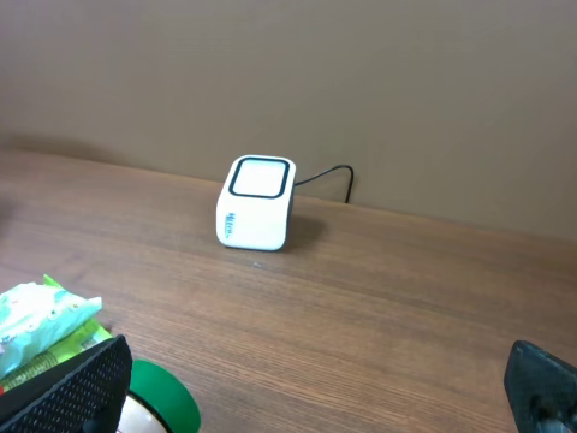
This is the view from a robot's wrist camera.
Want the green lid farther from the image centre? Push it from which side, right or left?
right

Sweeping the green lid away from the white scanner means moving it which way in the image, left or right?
left

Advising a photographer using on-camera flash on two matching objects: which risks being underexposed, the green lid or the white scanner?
the white scanner

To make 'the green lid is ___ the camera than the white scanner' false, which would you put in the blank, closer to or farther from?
farther from

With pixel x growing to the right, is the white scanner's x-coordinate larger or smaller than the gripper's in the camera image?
smaller

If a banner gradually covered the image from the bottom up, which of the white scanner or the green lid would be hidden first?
the green lid

